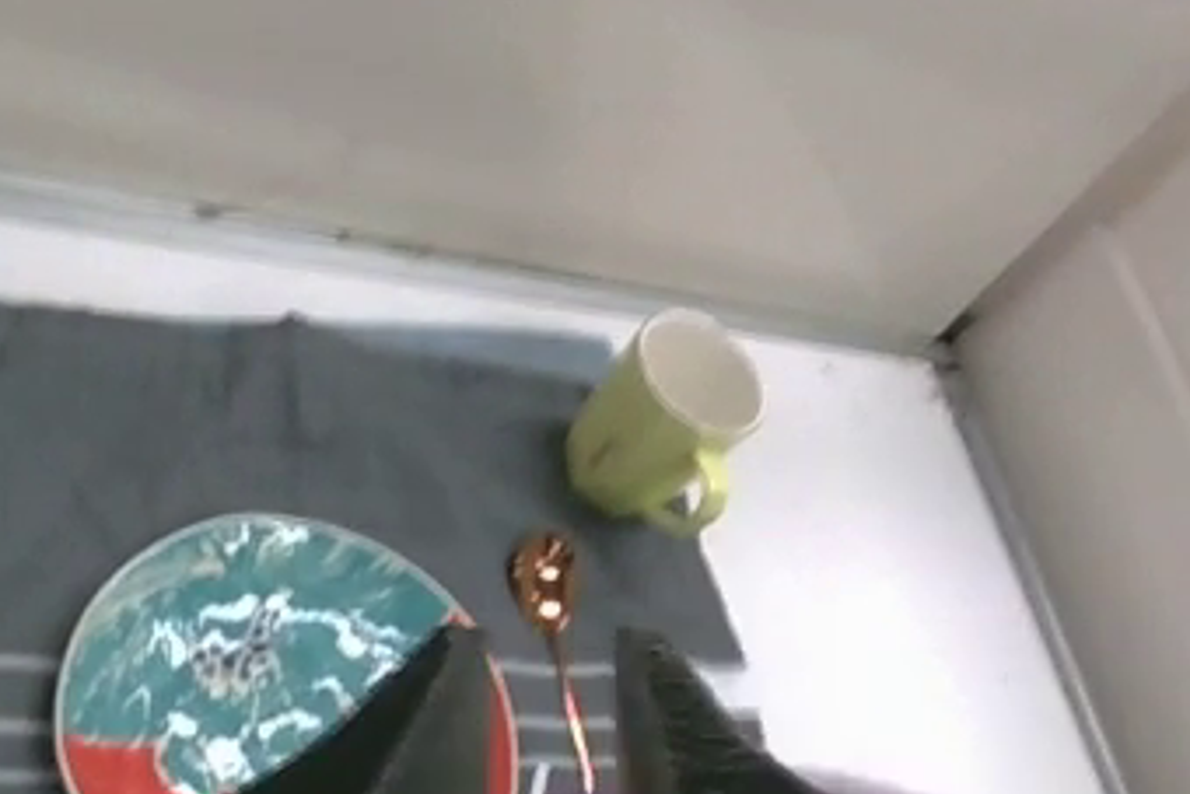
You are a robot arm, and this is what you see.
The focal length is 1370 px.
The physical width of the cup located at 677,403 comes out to 85 mm.
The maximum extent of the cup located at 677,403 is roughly 123 mm.
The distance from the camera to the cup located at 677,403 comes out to 770 mm.
